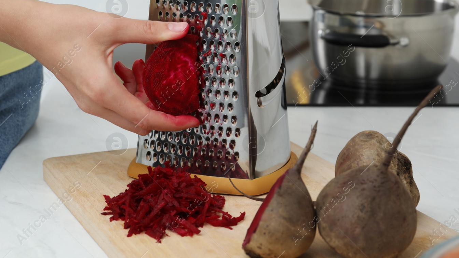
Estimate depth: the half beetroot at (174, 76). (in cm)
66.2 centimeters

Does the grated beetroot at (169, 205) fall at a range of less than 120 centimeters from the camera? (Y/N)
Y

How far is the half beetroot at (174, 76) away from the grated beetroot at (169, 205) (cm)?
10.8 centimeters

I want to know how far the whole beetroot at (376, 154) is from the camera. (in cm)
61.6 centimeters

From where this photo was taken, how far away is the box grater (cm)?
67.2 centimeters

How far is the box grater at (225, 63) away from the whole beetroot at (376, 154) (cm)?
14.7 centimeters

